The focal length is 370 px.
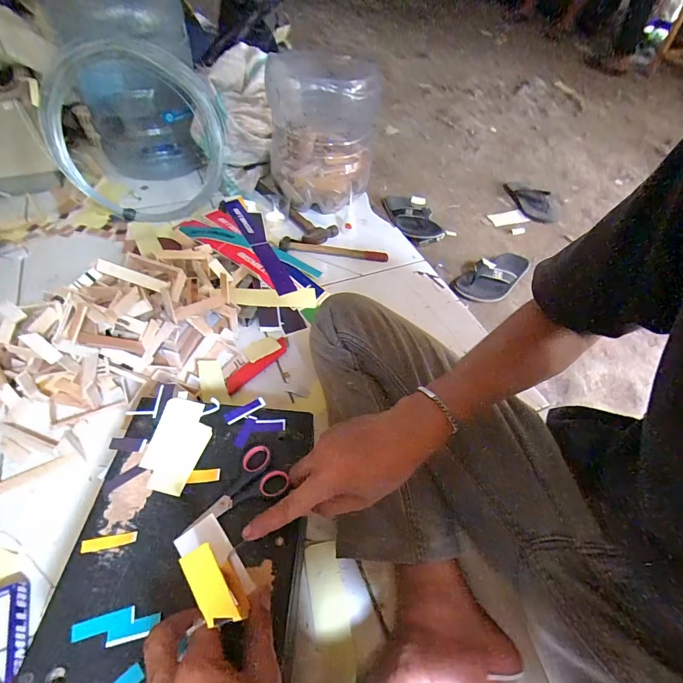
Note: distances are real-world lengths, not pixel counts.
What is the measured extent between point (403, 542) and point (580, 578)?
173 millimetres

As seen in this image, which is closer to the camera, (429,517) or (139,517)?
(139,517)

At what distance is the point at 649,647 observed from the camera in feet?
0.835

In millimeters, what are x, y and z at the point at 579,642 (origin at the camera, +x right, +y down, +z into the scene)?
(188, 238, 295)

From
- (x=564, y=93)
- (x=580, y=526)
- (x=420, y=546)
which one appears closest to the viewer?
(x=580, y=526)

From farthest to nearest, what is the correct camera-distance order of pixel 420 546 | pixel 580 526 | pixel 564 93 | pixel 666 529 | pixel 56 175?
pixel 564 93 > pixel 56 175 > pixel 420 546 > pixel 580 526 > pixel 666 529

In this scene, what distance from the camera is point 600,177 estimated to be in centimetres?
155.2

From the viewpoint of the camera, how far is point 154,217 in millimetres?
839

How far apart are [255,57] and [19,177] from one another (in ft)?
1.984

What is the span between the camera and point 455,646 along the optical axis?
0.375 metres

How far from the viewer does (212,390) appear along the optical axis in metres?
0.568

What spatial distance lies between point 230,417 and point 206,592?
204 millimetres

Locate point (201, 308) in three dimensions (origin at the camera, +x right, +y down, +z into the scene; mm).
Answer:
(-228, -53, 606)

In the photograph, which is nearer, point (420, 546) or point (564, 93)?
point (420, 546)

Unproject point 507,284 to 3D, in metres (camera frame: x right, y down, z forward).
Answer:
(0.433, -0.149, 0.971)

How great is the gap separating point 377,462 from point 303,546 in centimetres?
21.6

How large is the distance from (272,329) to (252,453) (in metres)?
0.311

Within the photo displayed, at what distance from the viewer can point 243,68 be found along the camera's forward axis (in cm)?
93.3

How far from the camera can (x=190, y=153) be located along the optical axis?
88.3 cm

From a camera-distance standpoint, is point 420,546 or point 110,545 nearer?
point 110,545

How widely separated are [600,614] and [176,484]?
1.265ft

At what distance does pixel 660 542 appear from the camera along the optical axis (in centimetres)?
27.6

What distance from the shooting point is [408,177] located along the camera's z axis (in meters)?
1.446
